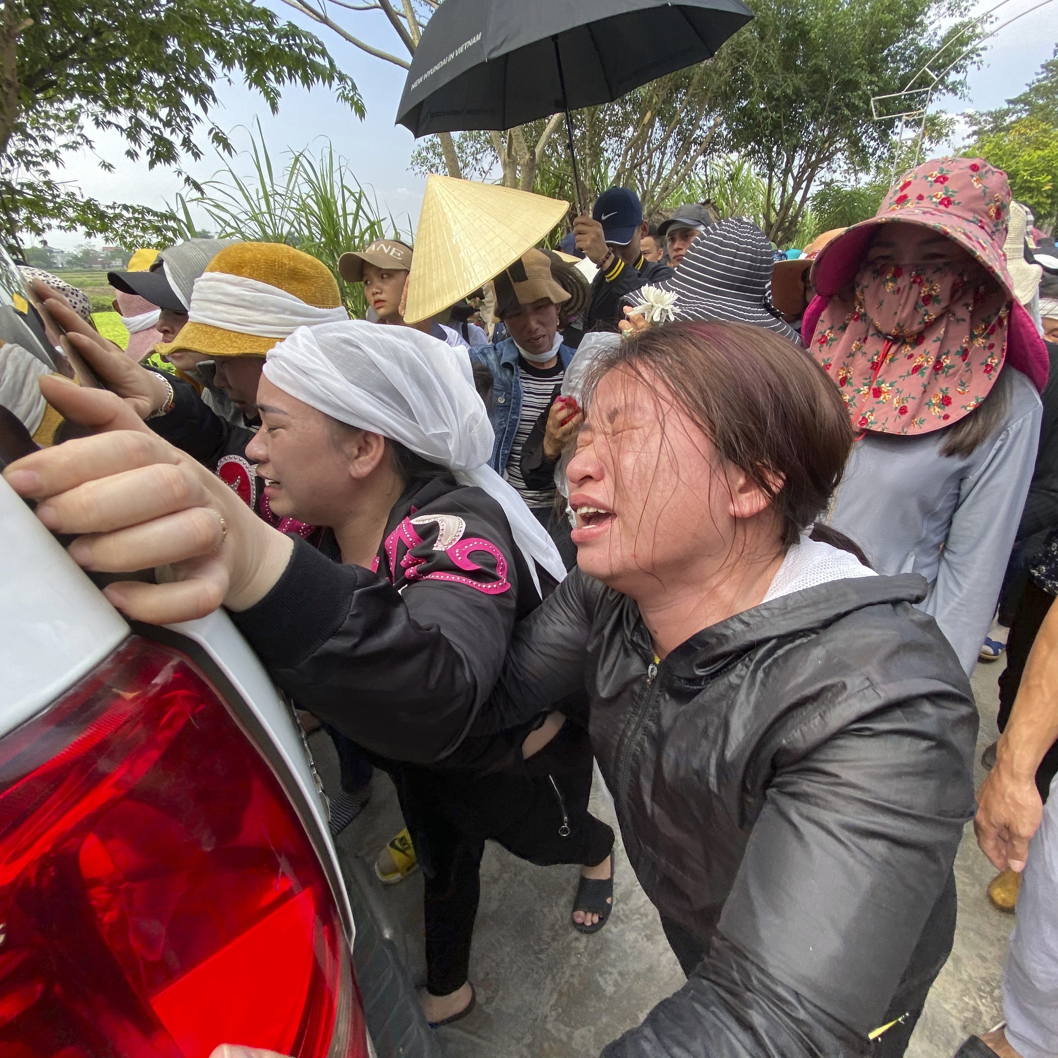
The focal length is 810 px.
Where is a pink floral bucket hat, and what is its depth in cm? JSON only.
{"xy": [983, 237], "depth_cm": 117.2}
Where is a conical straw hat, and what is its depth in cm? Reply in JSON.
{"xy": [471, 239], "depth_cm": 177.1}
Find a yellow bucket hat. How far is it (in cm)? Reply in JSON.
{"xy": [256, 301], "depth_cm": 131.9}
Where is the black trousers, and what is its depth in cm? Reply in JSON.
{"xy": [502, 817], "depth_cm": 117.5}
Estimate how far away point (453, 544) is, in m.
0.947
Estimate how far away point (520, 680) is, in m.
0.984
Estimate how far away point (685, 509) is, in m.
0.769
